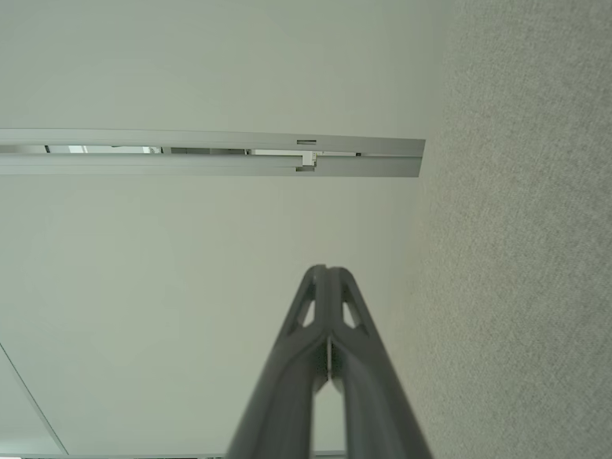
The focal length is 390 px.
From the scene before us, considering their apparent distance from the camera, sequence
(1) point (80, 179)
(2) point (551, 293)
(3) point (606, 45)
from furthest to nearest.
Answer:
(1) point (80, 179) → (2) point (551, 293) → (3) point (606, 45)

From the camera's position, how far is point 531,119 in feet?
0.692

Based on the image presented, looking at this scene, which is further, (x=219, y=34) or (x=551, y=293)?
(x=219, y=34)

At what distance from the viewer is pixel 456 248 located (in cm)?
30.7

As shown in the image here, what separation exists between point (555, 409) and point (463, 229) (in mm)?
143

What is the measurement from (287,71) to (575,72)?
1.487ft

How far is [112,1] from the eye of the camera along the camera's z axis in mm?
531

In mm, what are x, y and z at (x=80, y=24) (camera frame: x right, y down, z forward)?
(-308, -280, 539)

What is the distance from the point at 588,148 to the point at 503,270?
9.1 cm

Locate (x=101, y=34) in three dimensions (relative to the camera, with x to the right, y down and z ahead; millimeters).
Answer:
(-282, -270, 548)

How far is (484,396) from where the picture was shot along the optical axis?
0.841ft

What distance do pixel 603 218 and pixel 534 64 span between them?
0.099 m

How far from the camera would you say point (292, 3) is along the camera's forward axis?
53.8 cm

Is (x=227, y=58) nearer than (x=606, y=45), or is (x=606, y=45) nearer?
(x=606, y=45)

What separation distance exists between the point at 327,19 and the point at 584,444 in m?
0.553

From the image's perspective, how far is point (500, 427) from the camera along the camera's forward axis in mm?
236

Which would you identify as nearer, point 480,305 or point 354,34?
point 480,305

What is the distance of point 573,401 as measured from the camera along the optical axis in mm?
173

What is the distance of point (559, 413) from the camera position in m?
0.182

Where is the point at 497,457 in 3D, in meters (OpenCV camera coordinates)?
(0.123, 0.146, 0.238)

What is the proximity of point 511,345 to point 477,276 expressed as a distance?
5.8 centimetres

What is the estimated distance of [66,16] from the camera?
533 mm

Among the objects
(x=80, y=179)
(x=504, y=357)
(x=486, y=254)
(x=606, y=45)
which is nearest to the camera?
(x=606, y=45)
